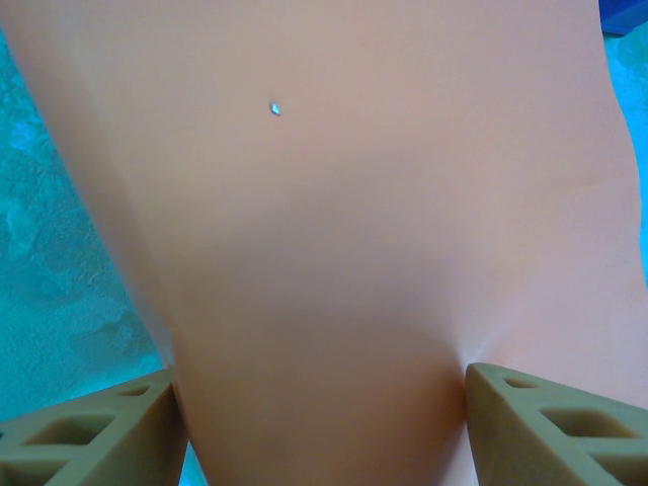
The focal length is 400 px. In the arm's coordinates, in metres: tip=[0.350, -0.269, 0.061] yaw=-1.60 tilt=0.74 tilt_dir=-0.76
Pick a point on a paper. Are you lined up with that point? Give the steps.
Paper: pixel (344, 203)
Where the gripper would land if it went straight down: (323, 384)
Gap right in the picture ≈ 0.006 m
Gap up in the picture ≈ 0.043 m
Picture right, in the arm's axes = (cos(yaw), sin(yaw)) = (cos(-1.60), sin(-1.60)) = (-0.029, -1.000)
Picture up, in the arm's axes = (-sin(yaw), cos(yaw)) = (1.000, -0.029)
Move = gap right × picture right + gap up × picture up = 0.006 × (-0.029, -1.000) + 0.043 × (1.000, -0.029) = (0.043, -0.007) m
New position = tip + move = (0.350, -0.269) + (0.043, -0.007) = (0.393, -0.276) m
Length of the move = √(0.043² + (-0.007)²) = 0.044 m
Lined up (within 0.02 m)? 0.044 ≥ 0.02, so no
